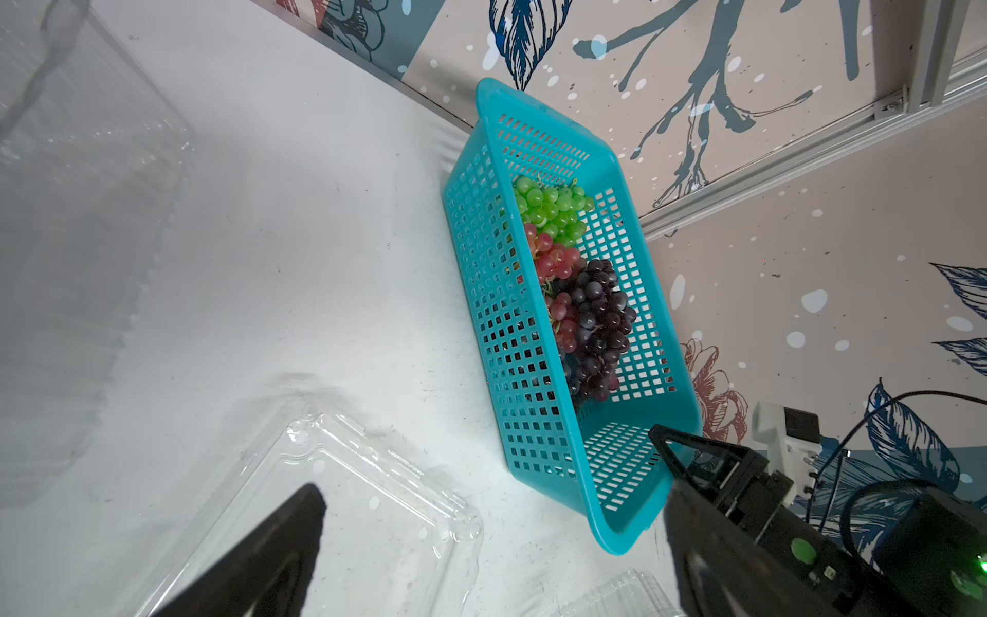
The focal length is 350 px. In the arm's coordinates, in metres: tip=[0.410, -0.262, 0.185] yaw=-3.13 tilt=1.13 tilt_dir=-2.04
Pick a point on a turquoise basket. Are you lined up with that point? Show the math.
Turquoise basket: pixel (584, 455)
Where the gripper would land, going straight down: (290, 491)
Gap right in the image: about 0.157 m
Gap up in the image: about 0.021 m
Image right, in the arm's axes = (cos(yaw), sin(yaw)) = (cos(-3.13), sin(-3.13)) = (-1.000, -0.012)
Image up, in the arm's axes = (-sin(yaw), cos(yaw)) = (0.012, -1.000)
Move = gap right * image right + gap up * image up = 0.157 * (-1.000, -0.012) + 0.021 * (0.012, -1.000) = (-0.157, -0.023) m
Target = tip + move = (0.410, -0.262) + (-0.157, -0.023) = (0.253, -0.285) m
Length of the move = sqrt((-0.157)^2 + (-0.023)^2) = 0.159 m
Lined up (within 0.02 m)? 0.159 >= 0.02, so no
